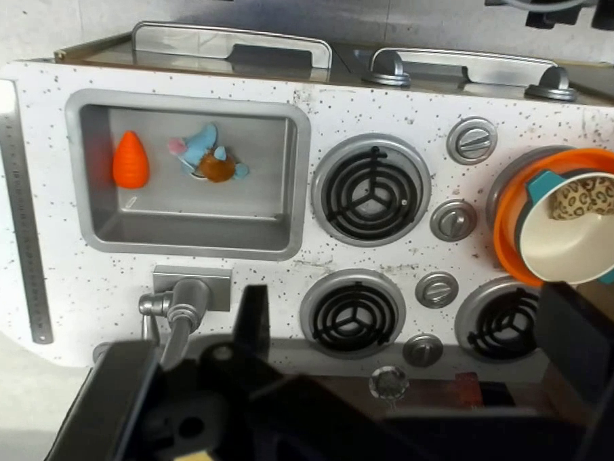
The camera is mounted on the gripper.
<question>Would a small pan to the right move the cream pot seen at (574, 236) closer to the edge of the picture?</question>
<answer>No.</answer>
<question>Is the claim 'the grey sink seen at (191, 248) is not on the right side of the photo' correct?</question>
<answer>Yes.</answer>
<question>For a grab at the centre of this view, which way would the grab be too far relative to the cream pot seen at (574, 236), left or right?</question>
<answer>Left.</answer>
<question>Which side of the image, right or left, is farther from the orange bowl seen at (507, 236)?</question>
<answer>Left.</answer>
